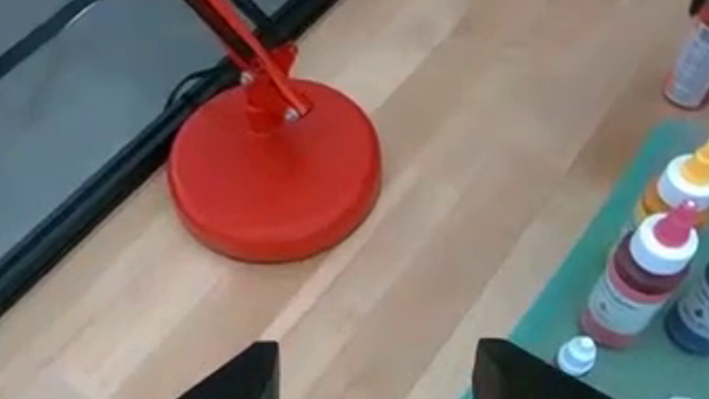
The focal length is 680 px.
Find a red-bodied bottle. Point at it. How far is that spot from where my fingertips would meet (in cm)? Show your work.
Where the fingertips would meet: pixel (363, 375), depth ≈ 11.0 cm
Red-bodied bottle: pixel (645, 274), depth ≈ 33.8 cm
Ahead = object depth − fingertip depth = 33.8 − 11.0 = 22.8 cm
Right of the fingertips ≈ 16.2 cm
Down from the fingertips ≈ -1.0 cm
Distance = √(ahead² + right² + down²) = √(22.8² + 16.2² + (-1.0)²) = 28.0 cm
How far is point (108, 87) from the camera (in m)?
1.805
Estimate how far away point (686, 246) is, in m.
0.324
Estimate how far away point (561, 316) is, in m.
0.413
